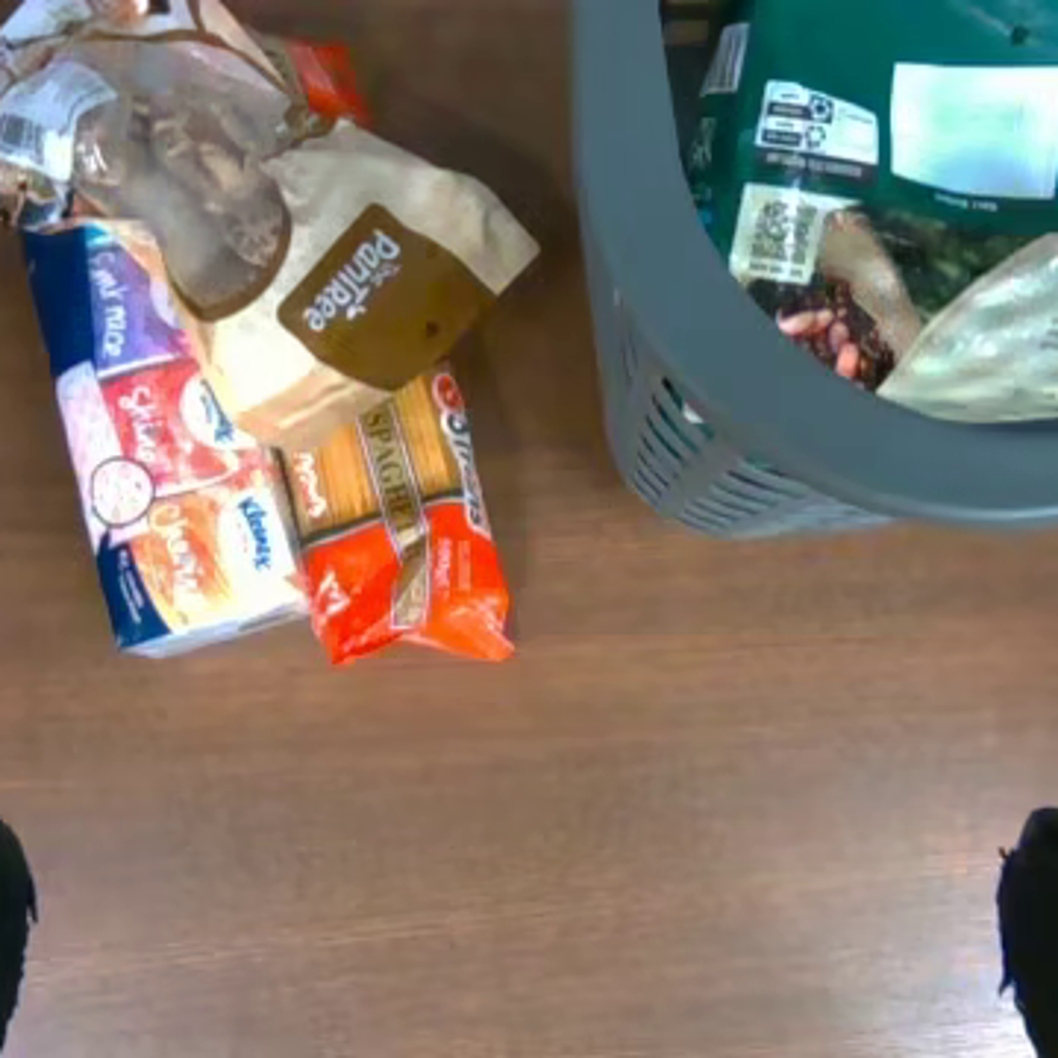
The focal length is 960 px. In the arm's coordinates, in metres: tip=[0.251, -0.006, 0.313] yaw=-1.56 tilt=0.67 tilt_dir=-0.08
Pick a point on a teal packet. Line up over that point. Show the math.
Teal packet: pixel (959, 151)
Where the gripper would land: (493, 770)
Offset right in the picture ≈ 0.160 m
Offset up in the picture ≈ 0.218 m
Picture right, in the arm's axes = (cos(yaw), sin(yaw)) = (cos(-1.56), sin(-1.56)) = (0.011, -1.000)
Picture up, in the arm's axes = (-sin(yaw), cos(yaw)) = (1.000, 0.011)
Move = offset right * picture right + offset up * picture up = 0.160 * (0.011, -1.000) + 0.218 * (1.000, 0.011) = (0.220, -0.158) m
New position = tip + move = (0.251, -0.006) + (0.220, -0.158) = (0.471, -0.164) m
Length of the move = sqrt(0.220^2 + (-0.158)^2) = 0.271 m
Lined up before moving (within 0.02 m)? 0.271 >= 0.02, so no
